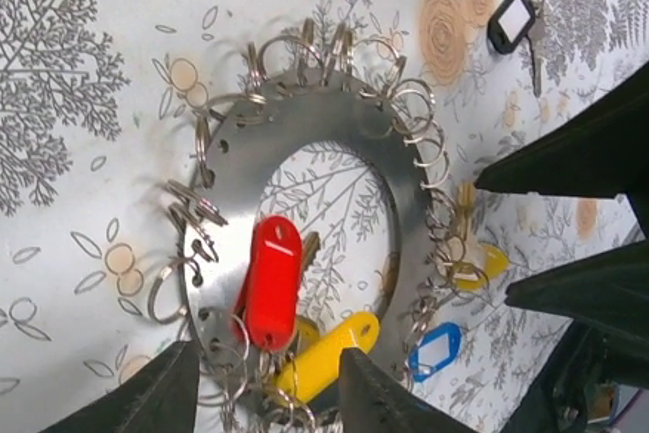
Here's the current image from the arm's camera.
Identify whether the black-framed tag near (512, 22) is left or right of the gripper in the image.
Pretty sure it's right.
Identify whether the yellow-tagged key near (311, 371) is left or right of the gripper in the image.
Pretty sure it's right.
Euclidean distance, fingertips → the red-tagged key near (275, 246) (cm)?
I'd put it at 6.5cm.
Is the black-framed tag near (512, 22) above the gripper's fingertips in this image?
Yes.
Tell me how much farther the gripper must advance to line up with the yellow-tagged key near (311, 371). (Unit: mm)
30mm or so.
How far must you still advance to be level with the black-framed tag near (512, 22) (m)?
0.228m along the approach axis.
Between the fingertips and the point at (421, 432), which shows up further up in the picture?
In the picture, the fingertips appear further up.
